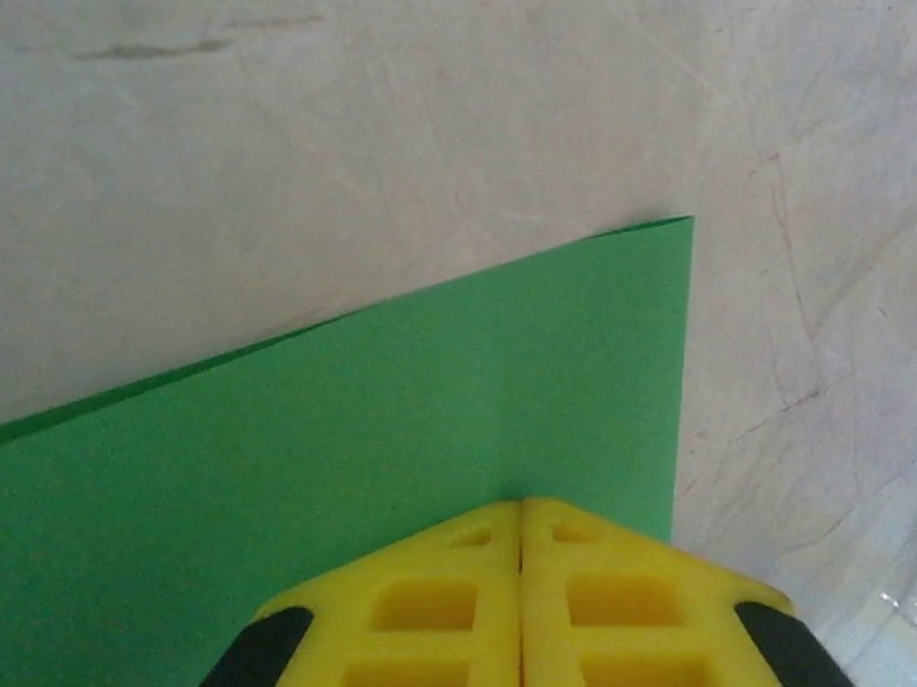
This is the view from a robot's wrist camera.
- does the paper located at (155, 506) fall within 6cm of gripper tips
- yep
